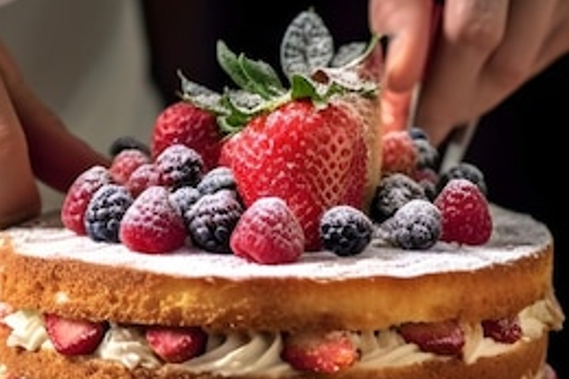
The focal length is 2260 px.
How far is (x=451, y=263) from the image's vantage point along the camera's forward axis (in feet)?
7.73

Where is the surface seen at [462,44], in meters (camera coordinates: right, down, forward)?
(0.22, -0.18, 2.82)

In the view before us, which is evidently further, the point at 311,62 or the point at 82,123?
the point at 82,123

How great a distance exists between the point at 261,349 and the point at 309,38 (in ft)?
1.45

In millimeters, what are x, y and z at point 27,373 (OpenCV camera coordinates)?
(-277, 198, 2434)

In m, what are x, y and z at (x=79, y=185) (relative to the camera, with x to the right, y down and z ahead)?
(-0.22, 0.00, 2.47)

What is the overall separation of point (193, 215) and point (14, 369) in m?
0.28

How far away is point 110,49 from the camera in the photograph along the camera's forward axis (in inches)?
128

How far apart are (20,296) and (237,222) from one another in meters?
0.25

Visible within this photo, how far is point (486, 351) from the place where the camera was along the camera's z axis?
238 centimetres

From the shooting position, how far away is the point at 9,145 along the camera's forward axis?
7.82ft

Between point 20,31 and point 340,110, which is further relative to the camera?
point 20,31

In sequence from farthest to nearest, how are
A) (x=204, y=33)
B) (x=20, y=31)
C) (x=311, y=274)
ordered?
(x=204, y=33) > (x=20, y=31) > (x=311, y=274)

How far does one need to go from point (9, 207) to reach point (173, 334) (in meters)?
0.31

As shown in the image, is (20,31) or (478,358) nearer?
(478,358)

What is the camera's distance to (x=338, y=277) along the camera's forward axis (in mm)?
2256

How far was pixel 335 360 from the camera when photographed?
2.26 m

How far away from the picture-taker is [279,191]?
7.73 ft

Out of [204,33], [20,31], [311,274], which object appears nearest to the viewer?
[311,274]

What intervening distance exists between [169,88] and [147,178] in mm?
2464

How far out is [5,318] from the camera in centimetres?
246

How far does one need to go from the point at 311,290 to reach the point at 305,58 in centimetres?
40

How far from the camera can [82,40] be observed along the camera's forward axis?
3184 mm
